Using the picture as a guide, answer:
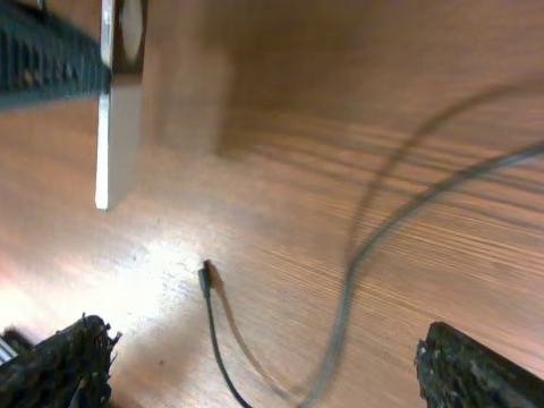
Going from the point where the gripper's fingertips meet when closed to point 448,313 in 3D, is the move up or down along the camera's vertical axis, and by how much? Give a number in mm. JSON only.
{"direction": "down", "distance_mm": 32}

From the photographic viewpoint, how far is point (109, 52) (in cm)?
20.9

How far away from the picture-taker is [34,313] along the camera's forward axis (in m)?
0.505

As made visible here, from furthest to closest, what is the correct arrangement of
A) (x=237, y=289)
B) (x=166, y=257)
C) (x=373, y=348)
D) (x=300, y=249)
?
1. (x=166, y=257)
2. (x=237, y=289)
3. (x=300, y=249)
4. (x=373, y=348)

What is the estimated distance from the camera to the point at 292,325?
0.927 feet

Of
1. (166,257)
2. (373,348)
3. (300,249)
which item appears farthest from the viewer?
(166,257)

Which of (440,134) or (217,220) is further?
(217,220)

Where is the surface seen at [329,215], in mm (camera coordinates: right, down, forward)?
(41, 8, 262)

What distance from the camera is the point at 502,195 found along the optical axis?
0.205 metres

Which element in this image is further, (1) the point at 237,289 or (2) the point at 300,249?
(1) the point at 237,289

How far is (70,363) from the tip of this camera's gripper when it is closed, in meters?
0.045

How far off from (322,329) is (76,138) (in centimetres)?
35.1

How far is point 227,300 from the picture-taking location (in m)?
0.316

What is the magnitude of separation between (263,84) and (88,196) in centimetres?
25.8

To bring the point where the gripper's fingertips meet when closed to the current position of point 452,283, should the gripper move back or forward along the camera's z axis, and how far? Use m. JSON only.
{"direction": "forward", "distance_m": 0.126}

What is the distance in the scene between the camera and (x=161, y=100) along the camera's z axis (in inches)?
13.61

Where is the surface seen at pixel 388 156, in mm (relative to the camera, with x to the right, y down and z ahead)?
(75, -30, 237)

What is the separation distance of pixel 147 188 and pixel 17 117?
0.288 meters

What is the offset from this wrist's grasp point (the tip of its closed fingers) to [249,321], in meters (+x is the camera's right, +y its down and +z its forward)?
(-0.017, 0.062, 0.209)

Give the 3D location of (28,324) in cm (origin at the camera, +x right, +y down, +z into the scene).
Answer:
(-34.5, 17.2, 51.6)

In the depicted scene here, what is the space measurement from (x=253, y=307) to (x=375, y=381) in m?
0.106

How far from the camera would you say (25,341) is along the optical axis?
52.6cm

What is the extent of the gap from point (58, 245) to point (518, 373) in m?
0.505

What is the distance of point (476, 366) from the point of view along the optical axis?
0.235ft

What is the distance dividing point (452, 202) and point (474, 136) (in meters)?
0.039

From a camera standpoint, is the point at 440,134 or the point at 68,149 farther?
the point at 68,149

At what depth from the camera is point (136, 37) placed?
0.236 metres
